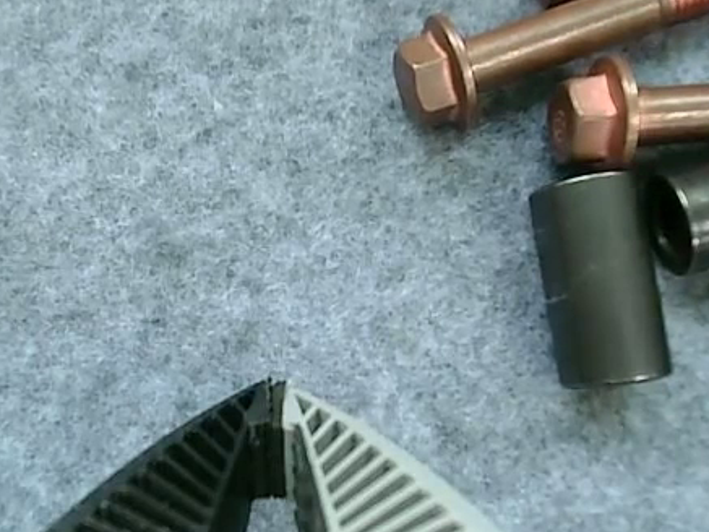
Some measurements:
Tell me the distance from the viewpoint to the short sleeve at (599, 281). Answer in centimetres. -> 10.9 centimeters
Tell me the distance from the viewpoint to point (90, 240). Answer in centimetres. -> 12.4 centimeters
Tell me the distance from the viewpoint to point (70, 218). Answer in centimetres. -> 12.4 centimeters
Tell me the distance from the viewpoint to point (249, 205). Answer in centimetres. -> 12.5 centimeters
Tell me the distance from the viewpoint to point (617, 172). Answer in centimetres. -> 10.9 centimeters
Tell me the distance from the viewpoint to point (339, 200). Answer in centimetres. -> 12.6 centimeters
